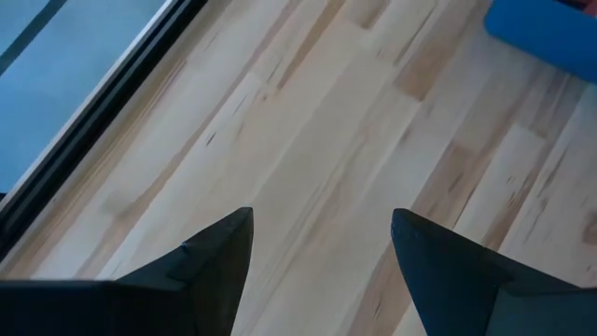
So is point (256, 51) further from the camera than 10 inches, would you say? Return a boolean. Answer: True
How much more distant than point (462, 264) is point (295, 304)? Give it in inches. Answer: Around 8.1 inches.
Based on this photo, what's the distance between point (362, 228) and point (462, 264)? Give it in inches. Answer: Around 9.0 inches.
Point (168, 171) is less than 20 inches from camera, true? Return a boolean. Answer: True
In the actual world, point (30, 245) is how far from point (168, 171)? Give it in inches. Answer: Around 6.1 inches.
